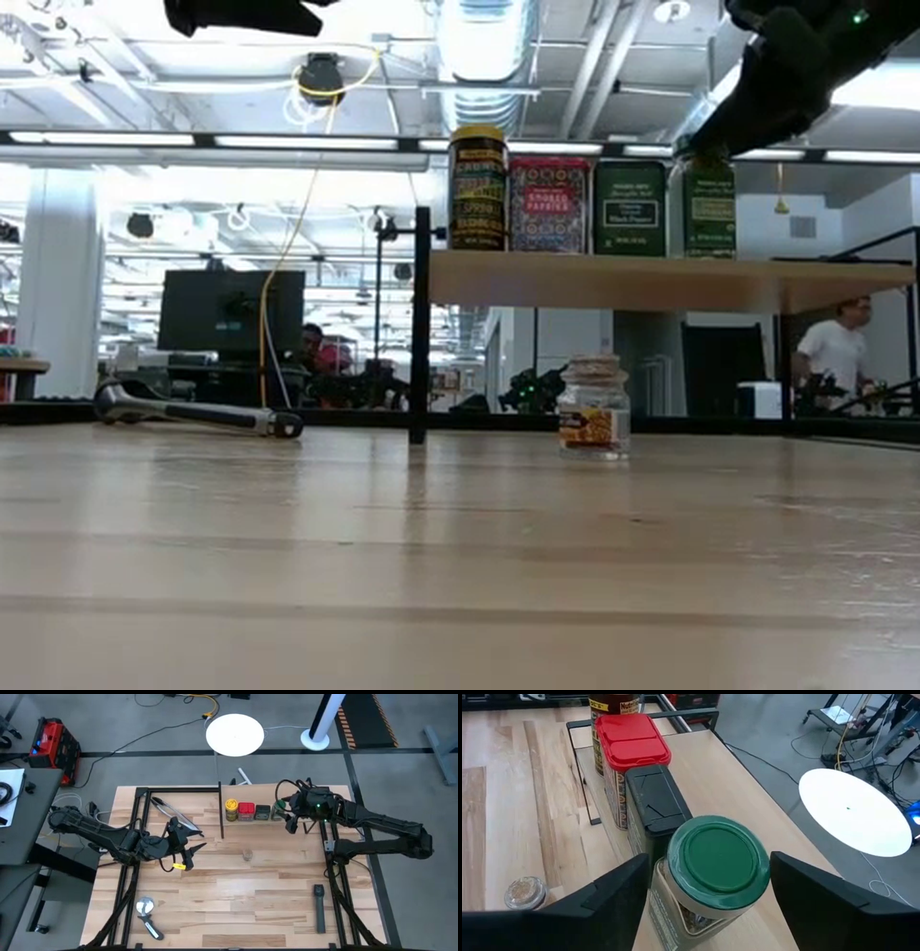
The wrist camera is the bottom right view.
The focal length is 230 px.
I need the distance between the fingertips and the green-lidded jar located at 716,875. Reply in plain English.
Answer: Distance is 0.016 m.
